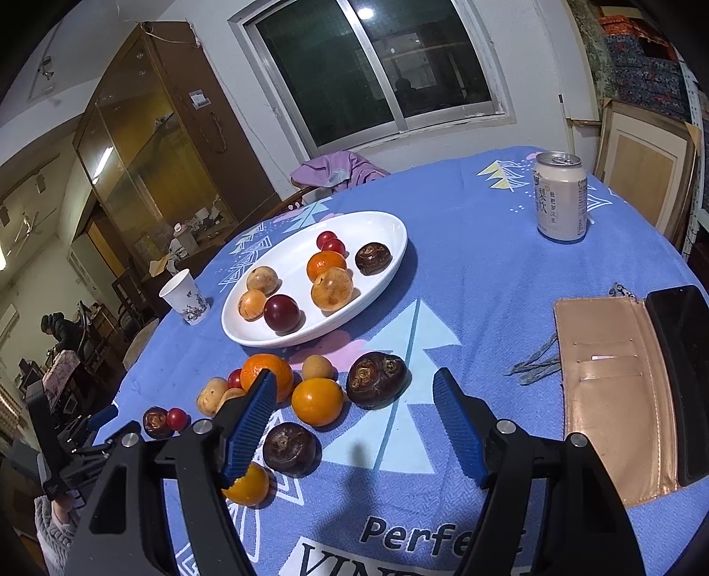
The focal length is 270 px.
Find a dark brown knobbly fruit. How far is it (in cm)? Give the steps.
Pixel: (377, 384)
Edge pixels: (356, 405), (395, 355)
Size in the image = √((395 - 356)² + (405 - 355)²) = 63 px
Actual size ≈ 4.6 cm
Depth = focal length · actual size / size in the image = 270 · 4.6 / 63 = 19.7 cm
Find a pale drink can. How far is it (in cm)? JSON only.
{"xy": [561, 197], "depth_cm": 20.1}
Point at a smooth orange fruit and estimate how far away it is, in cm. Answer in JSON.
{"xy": [317, 401], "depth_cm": 18.2}
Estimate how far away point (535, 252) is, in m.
0.242
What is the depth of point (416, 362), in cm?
21.0
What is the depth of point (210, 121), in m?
0.998
